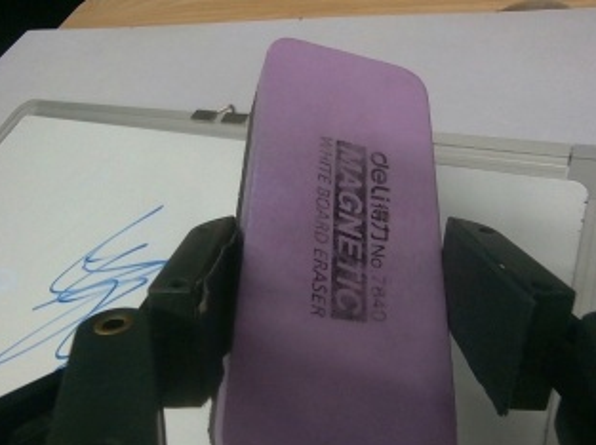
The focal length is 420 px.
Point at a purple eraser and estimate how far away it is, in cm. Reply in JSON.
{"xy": [336, 388], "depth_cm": 8.0}
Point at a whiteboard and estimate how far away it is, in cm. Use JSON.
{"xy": [42, 250], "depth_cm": 25.8}
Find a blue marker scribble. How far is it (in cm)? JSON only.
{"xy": [98, 280], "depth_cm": 22.7}
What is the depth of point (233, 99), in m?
0.282
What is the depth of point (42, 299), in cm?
23.5
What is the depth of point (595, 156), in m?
0.163
